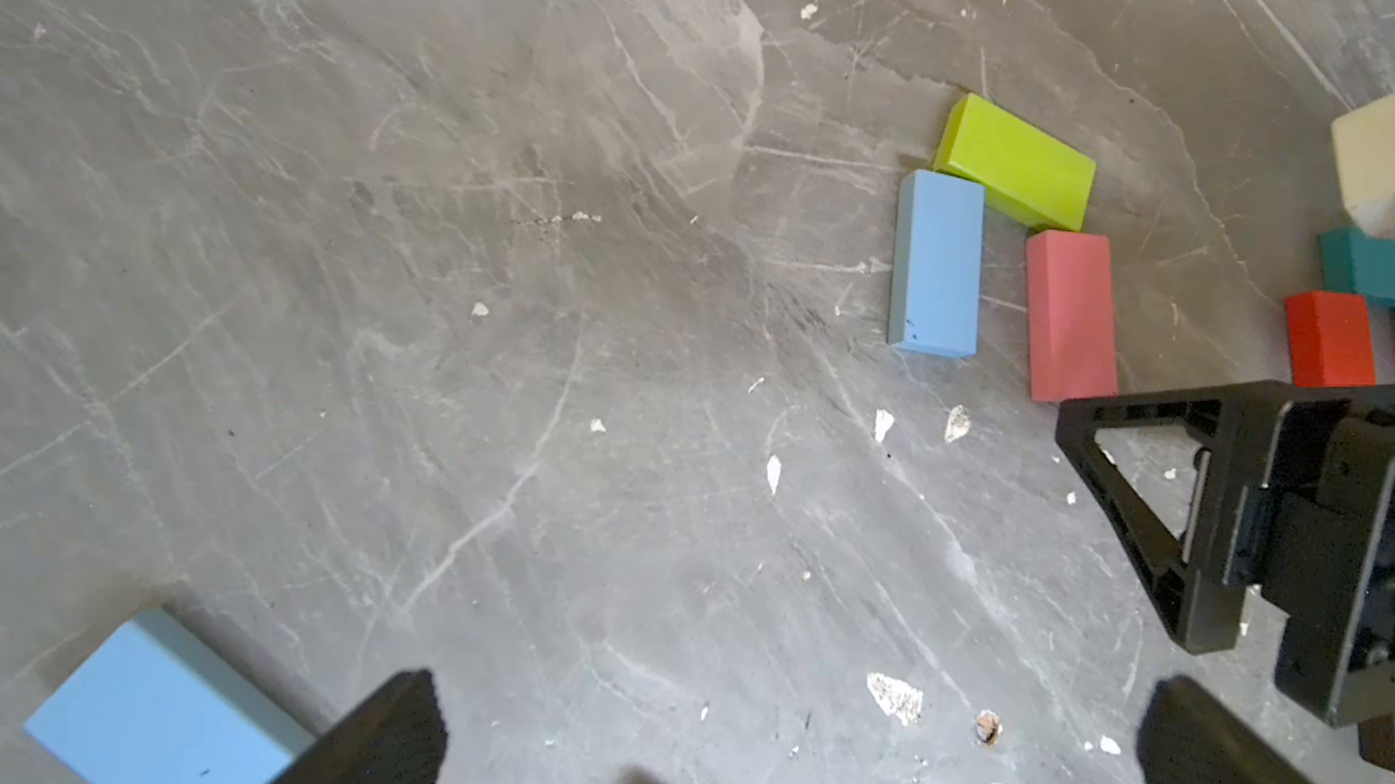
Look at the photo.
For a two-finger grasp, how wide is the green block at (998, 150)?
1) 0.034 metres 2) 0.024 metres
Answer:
1
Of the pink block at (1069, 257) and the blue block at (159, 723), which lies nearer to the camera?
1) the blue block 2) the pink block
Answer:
1
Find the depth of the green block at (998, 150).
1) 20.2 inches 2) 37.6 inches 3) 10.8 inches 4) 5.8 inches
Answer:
3
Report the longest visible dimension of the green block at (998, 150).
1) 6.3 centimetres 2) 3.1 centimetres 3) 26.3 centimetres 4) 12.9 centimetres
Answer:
1
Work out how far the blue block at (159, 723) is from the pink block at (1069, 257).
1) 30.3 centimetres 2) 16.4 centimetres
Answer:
1
